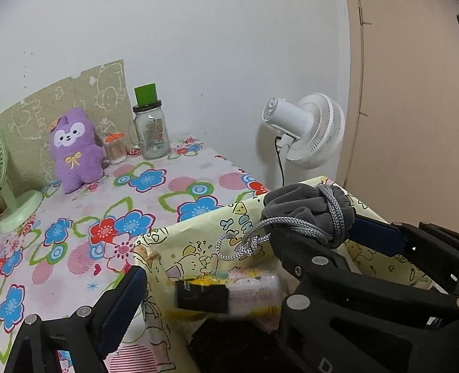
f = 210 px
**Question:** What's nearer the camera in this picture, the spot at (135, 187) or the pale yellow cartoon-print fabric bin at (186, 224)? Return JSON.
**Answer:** {"result": "pale yellow cartoon-print fabric bin at (186, 224)"}

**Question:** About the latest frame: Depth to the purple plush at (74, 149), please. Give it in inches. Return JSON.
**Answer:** {"result_in": 15.7}

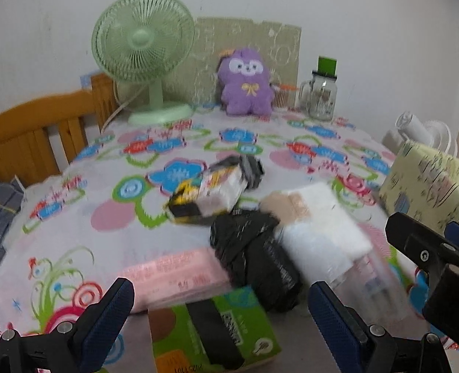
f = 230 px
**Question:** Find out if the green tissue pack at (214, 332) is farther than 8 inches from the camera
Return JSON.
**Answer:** {"result": false}

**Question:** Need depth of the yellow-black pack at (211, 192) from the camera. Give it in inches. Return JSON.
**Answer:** {"result_in": 7.5}

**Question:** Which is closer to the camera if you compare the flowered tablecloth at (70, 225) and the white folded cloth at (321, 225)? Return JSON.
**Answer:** {"result": "white folded cloth"}

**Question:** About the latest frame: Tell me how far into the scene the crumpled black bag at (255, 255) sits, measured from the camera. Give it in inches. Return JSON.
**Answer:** {"result_in": 6.2}

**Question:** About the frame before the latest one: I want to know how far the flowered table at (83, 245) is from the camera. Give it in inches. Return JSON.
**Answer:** {"result_in": 10.5}

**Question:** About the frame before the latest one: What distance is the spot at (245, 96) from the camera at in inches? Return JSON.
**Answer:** {"result_in": 28.2}

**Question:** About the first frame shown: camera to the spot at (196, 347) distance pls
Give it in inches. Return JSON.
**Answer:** {"result_in": 4.5}

